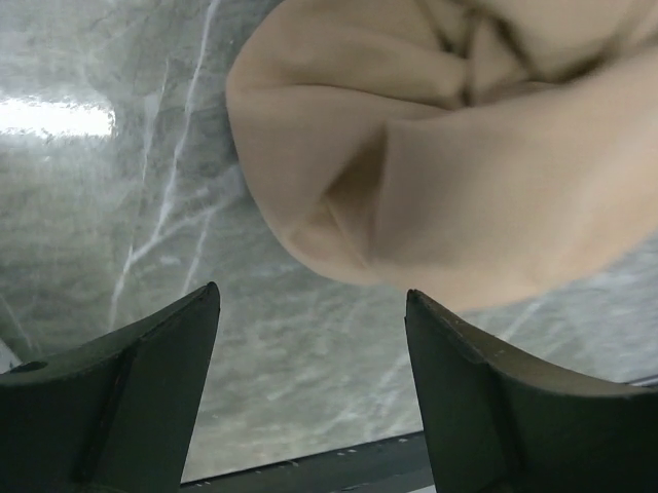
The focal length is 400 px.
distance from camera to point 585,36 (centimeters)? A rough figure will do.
12cm.

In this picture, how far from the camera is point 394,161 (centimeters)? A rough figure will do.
15cm.

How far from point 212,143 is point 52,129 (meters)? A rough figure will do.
0.06m.

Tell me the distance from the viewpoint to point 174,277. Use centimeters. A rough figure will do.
20cm.

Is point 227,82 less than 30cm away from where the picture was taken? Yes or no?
Yes.

